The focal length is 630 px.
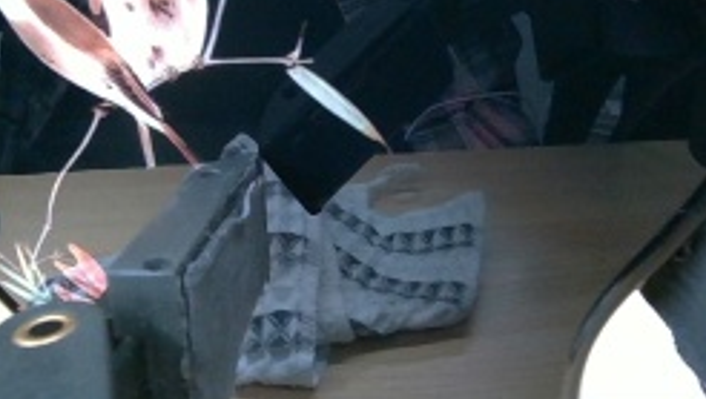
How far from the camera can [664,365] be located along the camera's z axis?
0.208m

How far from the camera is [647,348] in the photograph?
0.699 feet

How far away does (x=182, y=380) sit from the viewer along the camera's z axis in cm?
6.6

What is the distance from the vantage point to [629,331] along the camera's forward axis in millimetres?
218

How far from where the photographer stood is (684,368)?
0.677 ft

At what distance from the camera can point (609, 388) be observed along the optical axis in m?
0.207
